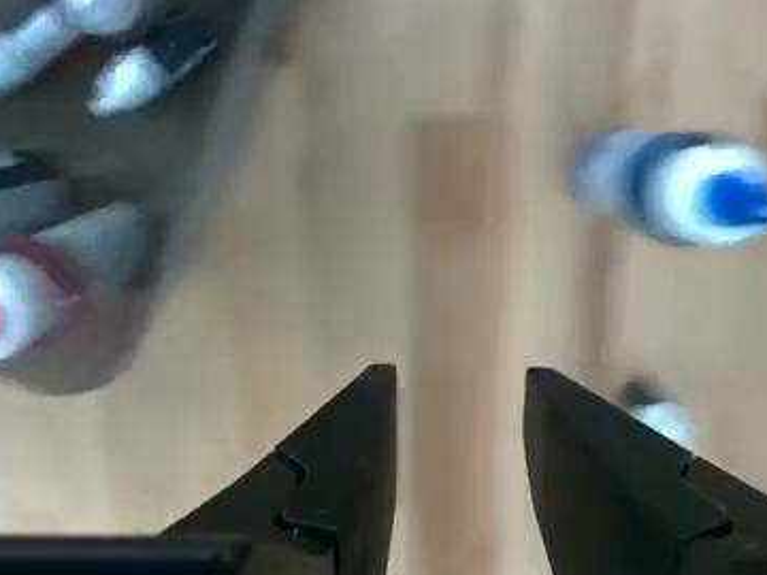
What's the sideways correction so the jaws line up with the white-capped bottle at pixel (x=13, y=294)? 113 millimeters left.
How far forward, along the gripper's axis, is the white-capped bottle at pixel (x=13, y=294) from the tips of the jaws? 70 millimeters.
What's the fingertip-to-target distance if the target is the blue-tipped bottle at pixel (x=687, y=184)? 111 millimeters.
